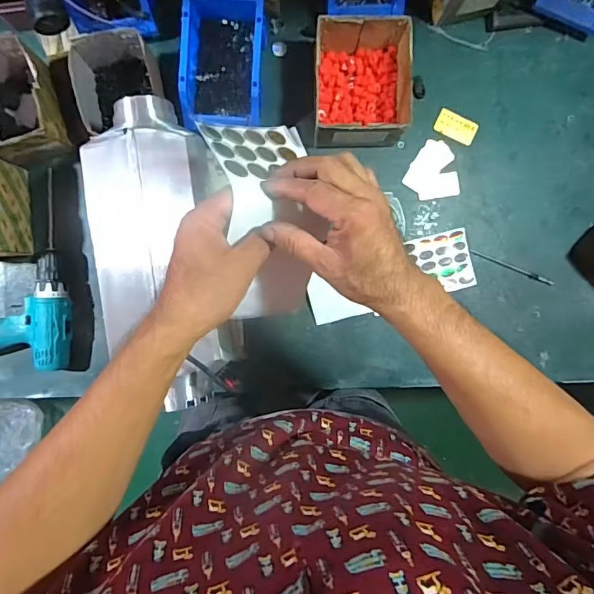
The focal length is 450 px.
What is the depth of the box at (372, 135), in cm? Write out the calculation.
Opposite edges: (363, 17), (363, 147)
True span ~ 19.2 cm
Span in the image = 147 - 17 = 130 px
Depth = focal length * true span / span in the image = 450 * 19.2 / 130 = 66.5 cm
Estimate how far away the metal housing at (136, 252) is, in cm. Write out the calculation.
Opposite edges: (142, 94), (183, 409)
True span ~ 41.8 cm
Span in the image = sqrt((183 - 142)**2 + (409 - 94)**2) = 318 px
Depth = focal length * true span / span in the image = 450 * 41.8 / 318 = 59.2 cm
